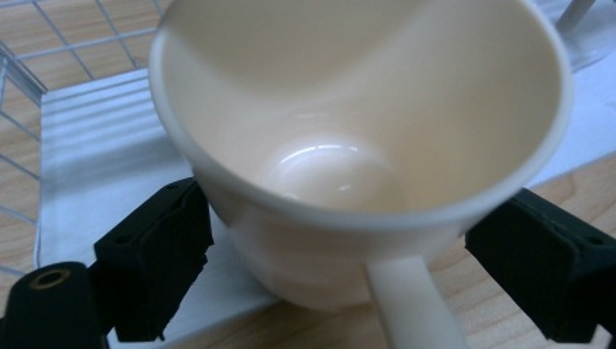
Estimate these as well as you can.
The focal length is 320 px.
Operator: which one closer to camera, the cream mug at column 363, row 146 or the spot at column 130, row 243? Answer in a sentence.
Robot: I'd say the spot at column 130, row 243.
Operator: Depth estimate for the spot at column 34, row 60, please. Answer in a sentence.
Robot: That's 8.3 inches.
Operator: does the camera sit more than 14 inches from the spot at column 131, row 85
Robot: No.
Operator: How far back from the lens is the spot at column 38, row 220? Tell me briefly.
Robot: Close to 5.5 inches.
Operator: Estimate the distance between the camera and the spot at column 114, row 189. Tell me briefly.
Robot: About 5.8 inches from the camera.
